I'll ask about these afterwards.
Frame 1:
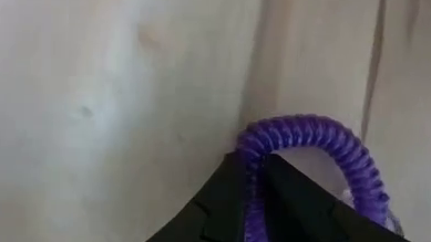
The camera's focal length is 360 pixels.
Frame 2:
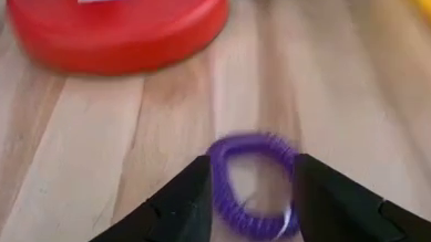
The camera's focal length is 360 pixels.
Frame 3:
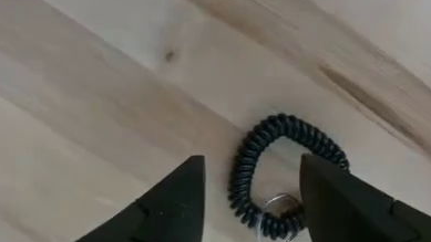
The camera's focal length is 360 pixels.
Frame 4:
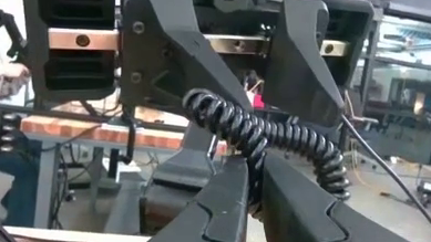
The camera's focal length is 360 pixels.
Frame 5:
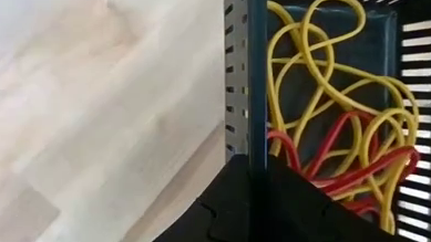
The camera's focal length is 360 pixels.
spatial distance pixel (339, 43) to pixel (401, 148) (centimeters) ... 5.1
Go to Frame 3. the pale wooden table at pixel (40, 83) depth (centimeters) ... 14.9
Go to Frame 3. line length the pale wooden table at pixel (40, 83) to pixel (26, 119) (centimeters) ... 1.7
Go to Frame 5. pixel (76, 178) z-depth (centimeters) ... 24.8
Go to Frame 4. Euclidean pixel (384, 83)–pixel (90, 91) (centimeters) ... 526.8
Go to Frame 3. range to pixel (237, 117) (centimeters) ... 15.0
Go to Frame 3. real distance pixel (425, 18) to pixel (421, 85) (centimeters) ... 2.7
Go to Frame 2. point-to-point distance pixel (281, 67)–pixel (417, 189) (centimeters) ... 9.9
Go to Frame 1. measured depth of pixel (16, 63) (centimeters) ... 10.4
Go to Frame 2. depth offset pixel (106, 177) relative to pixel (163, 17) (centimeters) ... -4.5
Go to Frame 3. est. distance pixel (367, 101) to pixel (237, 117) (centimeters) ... 5.4
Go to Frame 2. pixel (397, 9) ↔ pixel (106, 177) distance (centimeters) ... 23.2
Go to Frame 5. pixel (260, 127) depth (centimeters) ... 8.9
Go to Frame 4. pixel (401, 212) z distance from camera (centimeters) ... 327.4
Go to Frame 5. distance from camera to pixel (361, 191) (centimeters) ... 14.7
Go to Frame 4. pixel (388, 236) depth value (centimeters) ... 6.2
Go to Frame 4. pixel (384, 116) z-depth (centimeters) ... 485.2
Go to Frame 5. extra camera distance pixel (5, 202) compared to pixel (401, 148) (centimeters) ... 8.6
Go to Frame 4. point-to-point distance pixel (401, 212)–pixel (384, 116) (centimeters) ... 192.0
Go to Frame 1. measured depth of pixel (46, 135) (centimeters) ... 10.4
